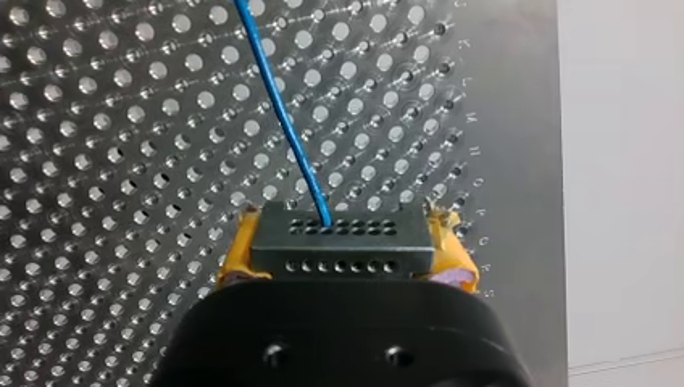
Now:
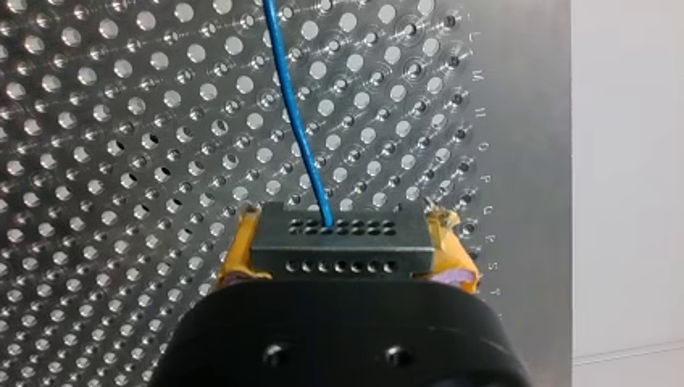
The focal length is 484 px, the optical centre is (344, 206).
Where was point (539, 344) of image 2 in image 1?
[534, 345]
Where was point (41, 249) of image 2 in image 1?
[43, 254]
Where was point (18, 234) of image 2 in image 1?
[21, 240]
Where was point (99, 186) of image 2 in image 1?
[100, 192]
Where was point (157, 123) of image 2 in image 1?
[156, 131]
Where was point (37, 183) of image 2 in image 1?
[40, 189]
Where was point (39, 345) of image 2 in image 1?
[42, 349]
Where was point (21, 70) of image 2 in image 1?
[24, 80]
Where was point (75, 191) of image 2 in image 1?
[76, 197]
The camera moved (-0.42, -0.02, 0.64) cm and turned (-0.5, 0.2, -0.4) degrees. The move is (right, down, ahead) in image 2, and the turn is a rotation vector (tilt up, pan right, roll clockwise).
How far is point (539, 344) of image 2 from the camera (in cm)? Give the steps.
Same point in image 1: (534, 345)
Lens distortion: small
With the camera's turn undone = (534, 345) rotated by (0.5, -0.2, 0.4) degrees = (531, 342)
Parallax in x = 531 - 539 = -8 px, too small to triangulate
Estimated depth: about 36.3 cm
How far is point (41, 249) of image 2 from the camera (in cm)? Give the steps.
Same point in image 1: (43, 254)
Lens distortion: small
With the camera's turn undone = (43, 254) rotated by (0.5, -0.2, 0.4) degrees = (41, 248)
Parallax in y = 248 - 249 = -1 px, too small to triangulate
Estimated depth: about 30.3 cm
